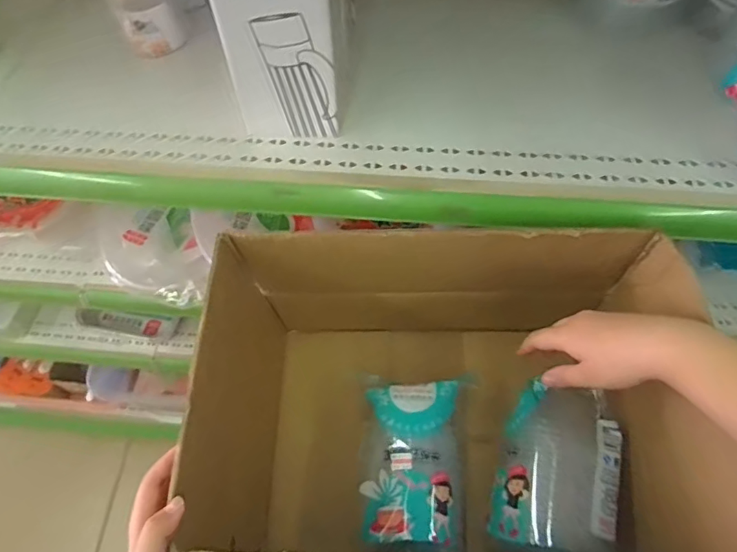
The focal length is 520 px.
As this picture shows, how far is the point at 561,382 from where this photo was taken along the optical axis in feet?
1.461

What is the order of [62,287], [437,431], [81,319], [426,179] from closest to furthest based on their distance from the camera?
1. [426,179]
2. [437,431]
3. [62,287]
4. [81,319]

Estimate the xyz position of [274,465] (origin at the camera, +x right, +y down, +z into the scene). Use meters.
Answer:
(-0.119, 0.237, 0.643)

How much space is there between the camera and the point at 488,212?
1.607 ft

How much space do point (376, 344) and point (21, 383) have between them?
3.453 ft

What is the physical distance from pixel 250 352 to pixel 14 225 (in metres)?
0.483

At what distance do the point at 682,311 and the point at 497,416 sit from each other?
283 millimetres

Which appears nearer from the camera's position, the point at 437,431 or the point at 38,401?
the point at 437,431

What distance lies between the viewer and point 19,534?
188.1 centimetres

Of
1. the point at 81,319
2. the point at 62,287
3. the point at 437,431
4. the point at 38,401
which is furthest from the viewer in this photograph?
the point at 38,401

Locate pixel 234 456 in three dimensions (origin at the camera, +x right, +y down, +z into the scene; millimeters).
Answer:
(-144, 193, 547)

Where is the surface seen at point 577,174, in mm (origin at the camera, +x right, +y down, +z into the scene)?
(198, -97, 496)

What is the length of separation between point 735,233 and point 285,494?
0.548 m

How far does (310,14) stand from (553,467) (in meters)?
0.494

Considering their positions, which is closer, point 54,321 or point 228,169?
point 228,169

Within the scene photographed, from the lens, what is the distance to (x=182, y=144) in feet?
1.733

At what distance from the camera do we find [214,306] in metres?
0.473

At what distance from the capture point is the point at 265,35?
43.1cm

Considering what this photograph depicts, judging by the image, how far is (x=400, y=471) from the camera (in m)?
0.531

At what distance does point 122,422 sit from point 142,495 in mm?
1053

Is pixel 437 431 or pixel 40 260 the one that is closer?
pixel 437 431

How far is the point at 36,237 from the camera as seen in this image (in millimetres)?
781

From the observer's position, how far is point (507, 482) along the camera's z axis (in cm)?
54.3
